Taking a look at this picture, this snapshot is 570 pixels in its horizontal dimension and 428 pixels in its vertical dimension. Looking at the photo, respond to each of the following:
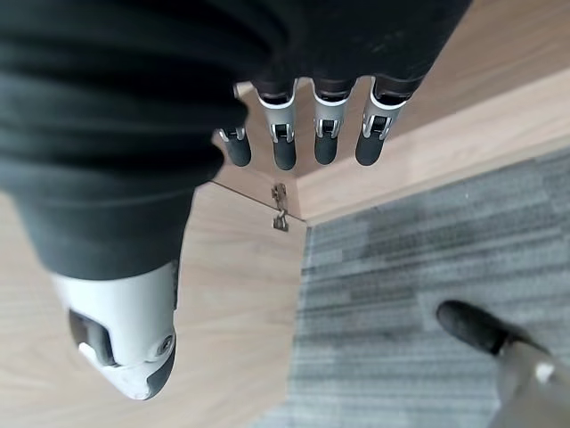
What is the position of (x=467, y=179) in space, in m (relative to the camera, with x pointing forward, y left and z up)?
(0.565, -0.391, 0.095)

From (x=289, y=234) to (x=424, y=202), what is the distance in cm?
29.5

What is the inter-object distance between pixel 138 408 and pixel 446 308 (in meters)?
0.55

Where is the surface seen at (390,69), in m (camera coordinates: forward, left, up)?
(0.088, -0.037, 0.050)

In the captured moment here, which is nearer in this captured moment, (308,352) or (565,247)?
(565,247)

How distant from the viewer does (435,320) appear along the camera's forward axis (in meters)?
0.56

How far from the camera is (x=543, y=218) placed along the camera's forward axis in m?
0.50

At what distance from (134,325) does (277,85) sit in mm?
87

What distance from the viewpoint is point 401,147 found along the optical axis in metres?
0.58

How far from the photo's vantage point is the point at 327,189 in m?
0.66

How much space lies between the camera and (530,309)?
483mm

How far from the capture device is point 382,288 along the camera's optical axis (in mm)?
619

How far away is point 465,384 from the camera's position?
0.51 meters

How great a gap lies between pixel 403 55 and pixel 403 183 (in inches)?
21.34

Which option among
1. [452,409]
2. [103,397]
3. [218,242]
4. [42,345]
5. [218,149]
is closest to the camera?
[218,149]

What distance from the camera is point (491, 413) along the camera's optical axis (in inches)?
19.13

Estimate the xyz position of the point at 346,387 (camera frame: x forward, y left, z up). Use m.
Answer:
(0.625, -0.164, -0.356)

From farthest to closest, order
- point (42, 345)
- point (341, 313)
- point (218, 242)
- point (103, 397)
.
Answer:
point (341, 313) → point (218, 242) → point (103, 397) → point (42, 345)

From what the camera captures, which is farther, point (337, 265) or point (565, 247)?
point (337, 265)

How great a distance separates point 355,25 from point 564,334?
64.2 cm

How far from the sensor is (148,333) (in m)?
0.07

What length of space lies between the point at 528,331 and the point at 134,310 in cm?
65.0

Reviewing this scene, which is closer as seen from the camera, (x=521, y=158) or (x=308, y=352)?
(x=521, y=158)
